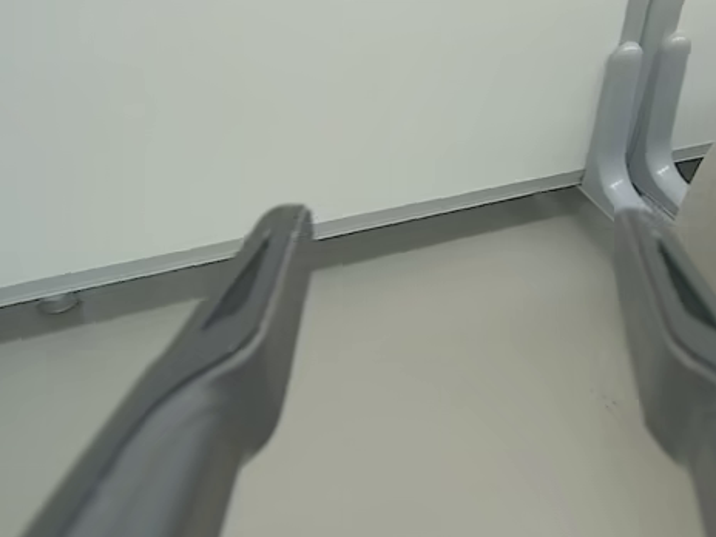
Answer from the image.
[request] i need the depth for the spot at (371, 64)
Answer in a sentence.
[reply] Judging by eye, the spot at (371, 64) is 27.4 inches from the camera.
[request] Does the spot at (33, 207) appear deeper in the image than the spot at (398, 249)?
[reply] No.
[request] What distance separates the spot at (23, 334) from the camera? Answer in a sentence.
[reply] Seen from the camera, the spot at (23, 334) lies at a depth of 31.0 inches.
